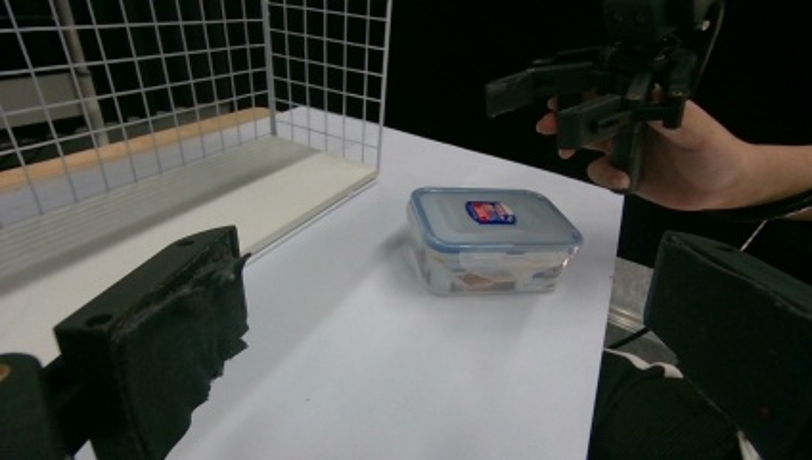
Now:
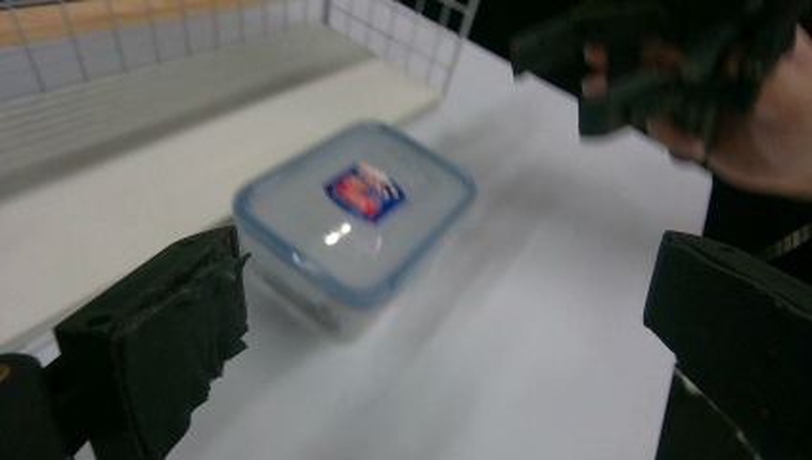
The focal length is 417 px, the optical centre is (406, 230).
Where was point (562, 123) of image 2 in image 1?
[485, 174]
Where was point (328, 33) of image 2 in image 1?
[276, 141]
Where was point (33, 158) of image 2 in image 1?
[35, 259]
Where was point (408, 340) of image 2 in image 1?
[363, 346]
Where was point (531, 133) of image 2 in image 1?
[458, 185]
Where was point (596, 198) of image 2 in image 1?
hidden
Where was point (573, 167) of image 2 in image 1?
hidden
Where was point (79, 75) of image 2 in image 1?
[71, 199]
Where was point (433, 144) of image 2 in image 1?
[374, 205]
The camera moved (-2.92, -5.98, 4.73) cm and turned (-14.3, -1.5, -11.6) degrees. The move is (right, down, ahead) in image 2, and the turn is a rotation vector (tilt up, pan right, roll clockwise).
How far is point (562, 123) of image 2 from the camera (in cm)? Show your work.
Same point in image 1: (485, 174)
Lens distortion: small
With the camera's turn undone = (485, 174) rotated by (14.3, 1.5, 11.6) degrees = (523, 82)
Shift in y = 82 − 123 = -41 px
Pixels from centre = 82 − 230 = -148 px
Depth = (focal length × move down − pixels from centre × move ahead) ÷ shift = (417 × (-5.98) − (-148) × 4.73) ÷ (-41) = (-2493.66 − (-700.04)) ÷ (-41) = -1793.62 ÷ (-41) = 43.7 cm
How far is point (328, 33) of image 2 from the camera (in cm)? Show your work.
Same point in image 1: (276, 141)
Lens distortion: small
With the camera's turn undone = (276, 141) rotated by (14.3, 1.5, 11.6) degrees = (309, -1)
Shift in y = -1 − 33 = -34 px
Pixels from centre = -1 − 230 = -231 px
Depth = (focal length × move down − pixels from centre × move ahead) ÷ shift = (417 × (-5.98) − (-231) × 4.73) ÷ (-34) = (-2493.66 − (-1092.63)) ÷ (-34) = -1401.03 ÷ (-34) = 41.2 cm
